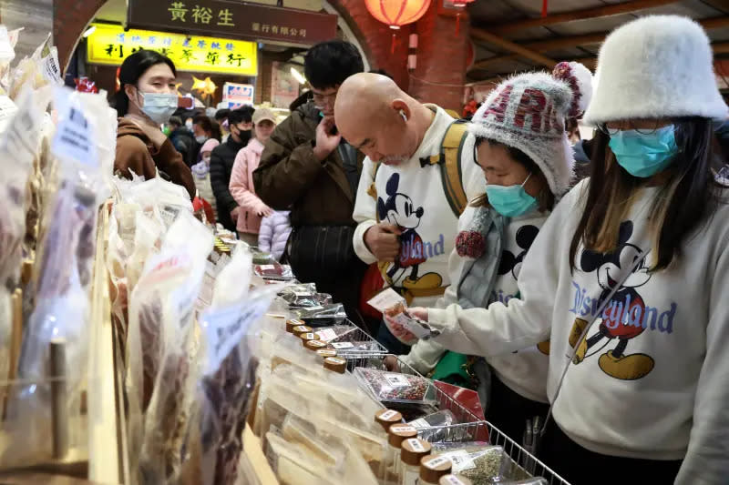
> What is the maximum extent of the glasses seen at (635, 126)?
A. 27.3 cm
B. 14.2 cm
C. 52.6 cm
B.
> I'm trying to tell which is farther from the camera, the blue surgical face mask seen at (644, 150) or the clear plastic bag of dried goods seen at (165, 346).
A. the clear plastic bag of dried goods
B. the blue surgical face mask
B.
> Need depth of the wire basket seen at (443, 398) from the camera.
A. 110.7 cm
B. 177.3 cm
B.
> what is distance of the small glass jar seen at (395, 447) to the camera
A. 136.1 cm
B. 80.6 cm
A.
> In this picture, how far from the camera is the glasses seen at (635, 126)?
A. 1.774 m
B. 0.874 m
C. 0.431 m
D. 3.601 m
A.
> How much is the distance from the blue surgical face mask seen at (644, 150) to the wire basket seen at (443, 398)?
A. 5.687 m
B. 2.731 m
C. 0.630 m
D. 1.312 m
C.
